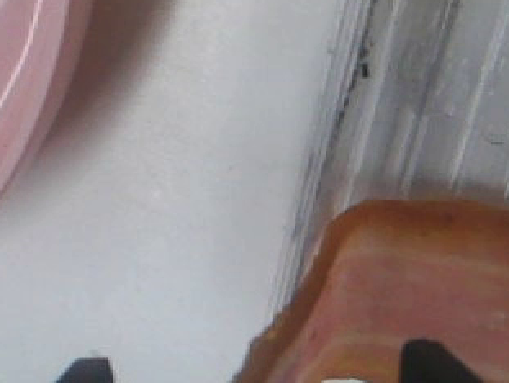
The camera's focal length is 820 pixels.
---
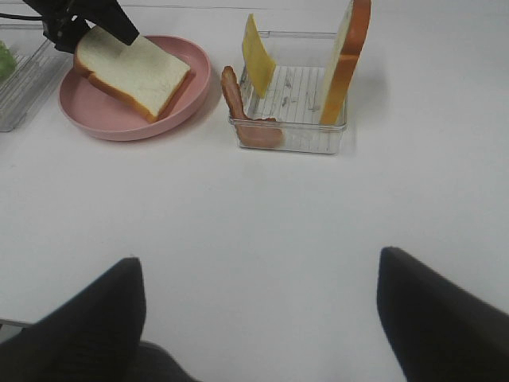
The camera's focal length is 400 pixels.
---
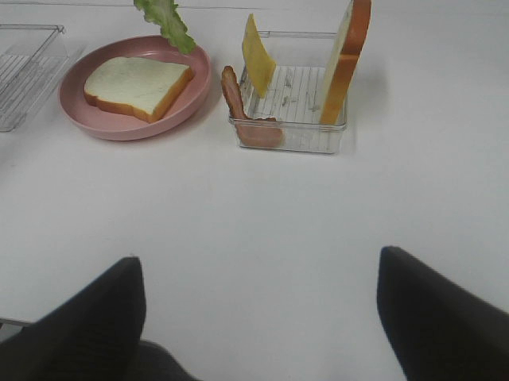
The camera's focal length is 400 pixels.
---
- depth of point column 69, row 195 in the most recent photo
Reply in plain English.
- From where the picture was taken, point column 69, row 195 in the most recent photo is about 45.3 cm away.
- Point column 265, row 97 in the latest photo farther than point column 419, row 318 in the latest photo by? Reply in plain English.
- The depth of point column 265, row 97 in the latest photo exceeds that of point column 419, row 318 in the latest photo by 44.8 cm.
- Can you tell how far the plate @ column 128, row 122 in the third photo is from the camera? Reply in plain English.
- The estimated depth of the plate @ column 128, row 122 in the third photo from the camera is 51.7 cm.
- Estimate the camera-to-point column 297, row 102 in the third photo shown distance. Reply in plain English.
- The range from the camera to point column 297, row 102 in the third photo shown is 53.1 cm.
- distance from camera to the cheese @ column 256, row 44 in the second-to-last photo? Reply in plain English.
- The distance between the lens and the cheese @ column 256, row 44 in the second-to-last photo is 53.8 cm.
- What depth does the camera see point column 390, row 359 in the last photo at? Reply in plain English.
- Point column 390, row 359 in the last photo sits 32.0 cm from the camera.
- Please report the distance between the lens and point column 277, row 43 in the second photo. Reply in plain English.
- Relative to the camera, point column 277, row 43 in the second photo sits at a depth of 56.9 cm.
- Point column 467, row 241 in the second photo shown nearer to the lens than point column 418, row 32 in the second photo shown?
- Yep
